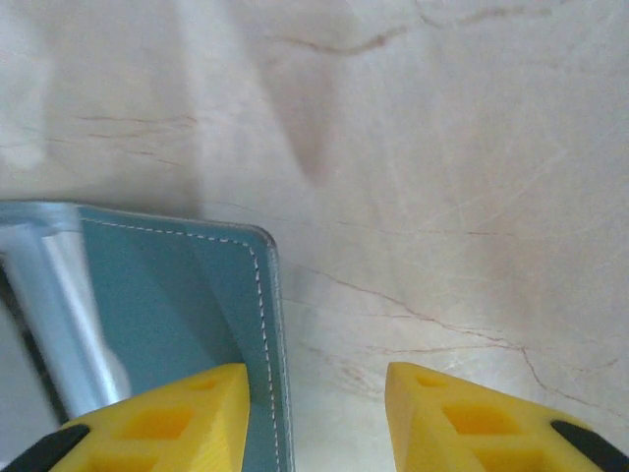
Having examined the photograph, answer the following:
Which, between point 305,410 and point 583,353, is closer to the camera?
point 583,353

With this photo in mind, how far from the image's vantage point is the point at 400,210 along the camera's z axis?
0.096m

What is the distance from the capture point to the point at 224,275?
8.3 cm

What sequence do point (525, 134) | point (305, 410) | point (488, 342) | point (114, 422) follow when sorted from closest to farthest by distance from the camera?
point (114, 422) → point (525, 134) → point (488, 342) → point (305, 410)

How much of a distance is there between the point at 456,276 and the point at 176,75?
86 mm

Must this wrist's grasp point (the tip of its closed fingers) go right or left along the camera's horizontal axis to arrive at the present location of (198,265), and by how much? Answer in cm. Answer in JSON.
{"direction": "left", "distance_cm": 2.6}

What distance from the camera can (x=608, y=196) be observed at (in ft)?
0.288

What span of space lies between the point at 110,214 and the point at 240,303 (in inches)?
1.73

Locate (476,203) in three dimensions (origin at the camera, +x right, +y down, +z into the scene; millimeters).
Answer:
(40, -8, 93)

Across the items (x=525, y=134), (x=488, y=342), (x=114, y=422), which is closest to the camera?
(x=114, y=422)

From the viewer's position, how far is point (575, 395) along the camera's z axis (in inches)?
4.35

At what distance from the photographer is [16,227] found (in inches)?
4.28

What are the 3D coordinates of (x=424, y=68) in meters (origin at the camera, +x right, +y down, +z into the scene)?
(0.025, -0.036, 0.083)

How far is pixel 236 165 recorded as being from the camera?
9.7 cm

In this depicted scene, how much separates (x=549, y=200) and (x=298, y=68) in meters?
0.066

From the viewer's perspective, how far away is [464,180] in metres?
0.091

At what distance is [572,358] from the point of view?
0.347ft

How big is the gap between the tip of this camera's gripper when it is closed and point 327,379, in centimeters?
3.0

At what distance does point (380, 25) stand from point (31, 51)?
84mm

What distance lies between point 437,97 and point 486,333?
6.5cm

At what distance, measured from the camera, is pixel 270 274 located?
81 millimetres

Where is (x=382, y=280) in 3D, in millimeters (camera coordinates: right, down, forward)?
(20, 12, 104)

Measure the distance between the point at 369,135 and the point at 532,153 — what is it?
3.7 centimetres

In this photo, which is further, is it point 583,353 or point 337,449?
point 337,449

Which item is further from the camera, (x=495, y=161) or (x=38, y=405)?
(x=38, y=405)

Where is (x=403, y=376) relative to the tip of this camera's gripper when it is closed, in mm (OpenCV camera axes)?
(18, -6, -13)

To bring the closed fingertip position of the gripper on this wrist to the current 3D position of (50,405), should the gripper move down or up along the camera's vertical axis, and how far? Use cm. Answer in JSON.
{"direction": "down", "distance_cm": 1.8}
